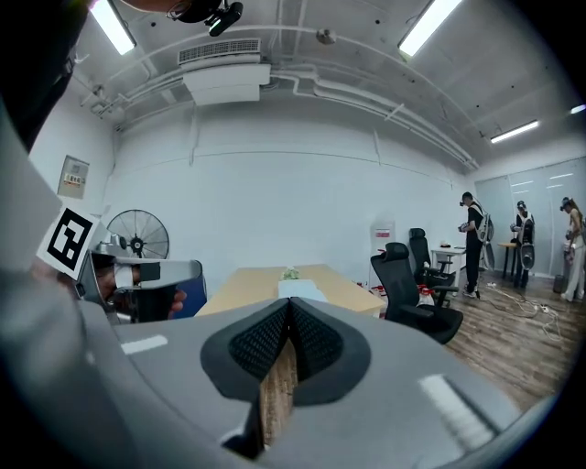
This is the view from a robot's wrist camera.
Estimate depth: the spot at pixel (414, 245).
About 1.60 metres.

I'd like the distance from the camera to the spot at pixel (390, 132).
About 1.76 metres.

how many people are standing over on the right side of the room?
Three

Measure how far the spot at pixel (288, 221) and the point @ (300, 289) are from each other.
About 0.90 metres.

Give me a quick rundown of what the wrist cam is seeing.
It's a white-walled room with exposed ceiling pipes and strip lights, seen through a wide fisheye lens with the gripper's dark jaws in front. A light wood table sits ahead, with a big round fan to the left and black office chairs to the right. Some people wearing headgear are standing on the far right.

Is the point @ (300, 289) set back farther from the camera than the spot at pixel (410, 216)? Reply YES or NO.
NO.

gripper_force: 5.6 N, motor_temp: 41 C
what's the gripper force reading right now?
5.6 N

